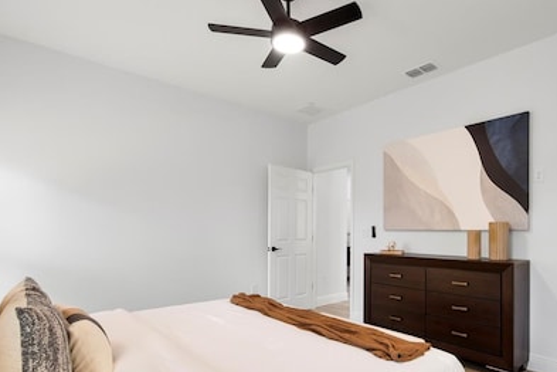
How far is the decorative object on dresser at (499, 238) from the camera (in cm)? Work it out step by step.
Opposite edges: (499, 221), (499, 260)
True size ≈ 33.7 cm
Apparent size = 260 − 221 = 39 px
Focal length ≈ 340 px
Depth = focal length × true size / apparent size = 340 × 33.7 / 39 = 293.8 cm
